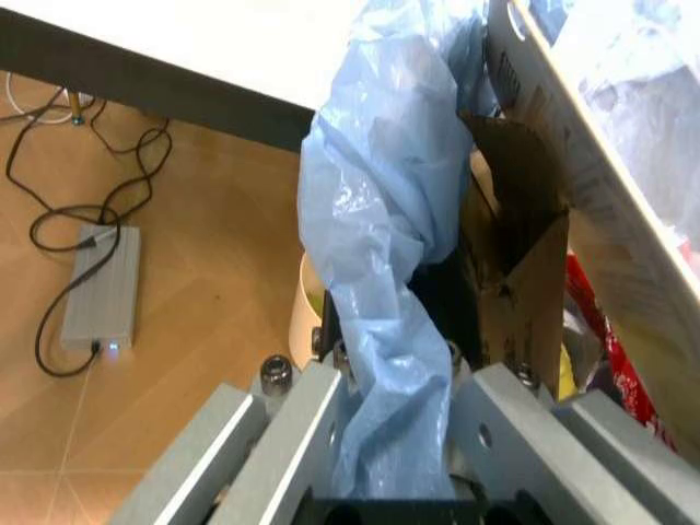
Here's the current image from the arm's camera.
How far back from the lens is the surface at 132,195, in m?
~1.039 m
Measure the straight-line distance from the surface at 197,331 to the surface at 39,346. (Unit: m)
~0.325 m
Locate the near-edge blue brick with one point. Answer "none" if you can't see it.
none
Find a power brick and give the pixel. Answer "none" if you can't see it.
102,287
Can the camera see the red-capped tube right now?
no
